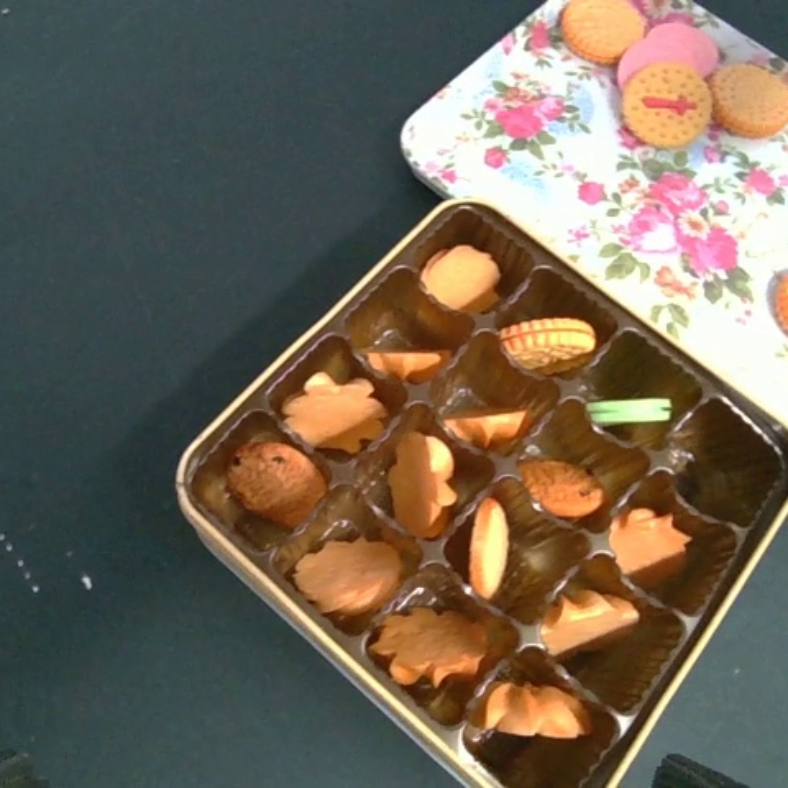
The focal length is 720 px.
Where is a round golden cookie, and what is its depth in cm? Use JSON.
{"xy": [668, 102], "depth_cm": 38.3}
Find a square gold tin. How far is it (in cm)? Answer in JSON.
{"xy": [713, 467], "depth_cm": 30.1}
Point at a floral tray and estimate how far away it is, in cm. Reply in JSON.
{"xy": [678, 225], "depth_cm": 37.0}
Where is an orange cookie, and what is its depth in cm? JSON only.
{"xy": [751, 97], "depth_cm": 39.4}
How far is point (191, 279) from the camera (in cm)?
34.3
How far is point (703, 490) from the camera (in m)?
0.304
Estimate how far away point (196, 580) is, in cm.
29.3
